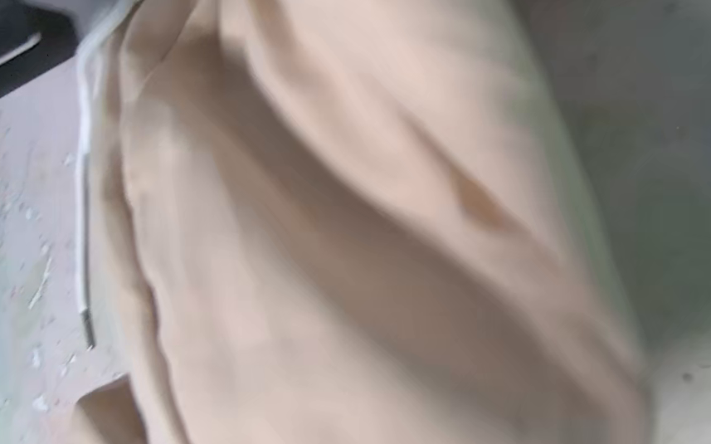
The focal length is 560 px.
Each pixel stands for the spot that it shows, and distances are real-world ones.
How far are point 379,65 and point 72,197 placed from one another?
26.2 cm

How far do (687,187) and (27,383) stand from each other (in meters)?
0.366

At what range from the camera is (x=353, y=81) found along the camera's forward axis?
0.466 feet

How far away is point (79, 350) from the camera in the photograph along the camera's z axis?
33.1 centimetres

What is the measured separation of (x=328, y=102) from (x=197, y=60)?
60mm

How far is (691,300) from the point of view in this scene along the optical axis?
15.2cm

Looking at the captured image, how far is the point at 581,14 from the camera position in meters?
0.170

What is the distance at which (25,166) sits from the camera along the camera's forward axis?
1.191 feet

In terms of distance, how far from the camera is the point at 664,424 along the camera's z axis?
0.156m

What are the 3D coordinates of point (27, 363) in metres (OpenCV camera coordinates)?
(-0.187, 0.077, 0.360)

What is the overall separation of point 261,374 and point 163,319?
0.121ft

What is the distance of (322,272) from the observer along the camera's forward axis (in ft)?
0.473

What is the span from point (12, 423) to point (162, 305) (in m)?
0.264

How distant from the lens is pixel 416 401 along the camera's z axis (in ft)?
0.429

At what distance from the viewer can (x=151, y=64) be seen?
0.636 ft

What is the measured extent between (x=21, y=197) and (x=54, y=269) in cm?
5.2

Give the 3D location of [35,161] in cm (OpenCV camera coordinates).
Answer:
(-18.3, -3.4, 35.7)

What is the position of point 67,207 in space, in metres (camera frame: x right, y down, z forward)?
(-0.156, -0.008, 0.338)
